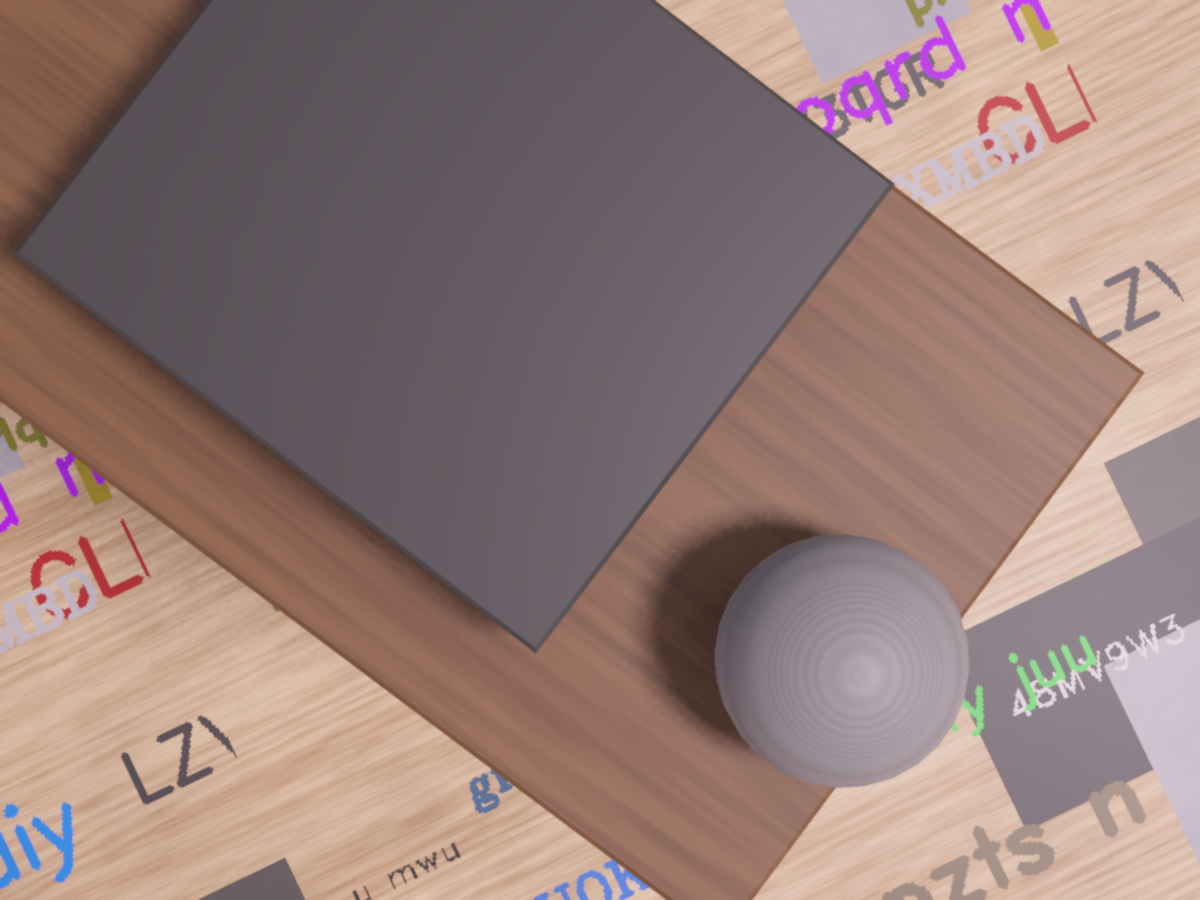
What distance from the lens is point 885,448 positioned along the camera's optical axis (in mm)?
287

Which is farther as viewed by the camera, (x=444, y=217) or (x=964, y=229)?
(x=964, y=229)

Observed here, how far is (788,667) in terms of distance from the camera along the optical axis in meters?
0.250

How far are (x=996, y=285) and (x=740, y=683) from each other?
0.085 m

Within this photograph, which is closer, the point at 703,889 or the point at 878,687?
the point at 878,687

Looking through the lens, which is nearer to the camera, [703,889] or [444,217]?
[444,217]

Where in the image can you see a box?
(460, 260)

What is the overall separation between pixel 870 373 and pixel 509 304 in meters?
0.066

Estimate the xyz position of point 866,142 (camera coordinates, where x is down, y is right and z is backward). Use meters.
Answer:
(-0.111, 0.096, -0.606)

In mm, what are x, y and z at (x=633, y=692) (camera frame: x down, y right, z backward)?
(41, 6, -287)

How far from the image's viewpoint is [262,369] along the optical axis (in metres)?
0.261

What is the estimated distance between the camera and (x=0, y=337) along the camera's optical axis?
28.7 centimetres

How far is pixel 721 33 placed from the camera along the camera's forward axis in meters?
0.606

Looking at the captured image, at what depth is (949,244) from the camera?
0.287 m

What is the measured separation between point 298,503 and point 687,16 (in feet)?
1.212

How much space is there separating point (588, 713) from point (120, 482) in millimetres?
89

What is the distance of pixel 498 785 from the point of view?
0.604 metres

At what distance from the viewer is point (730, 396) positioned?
0.262 meters
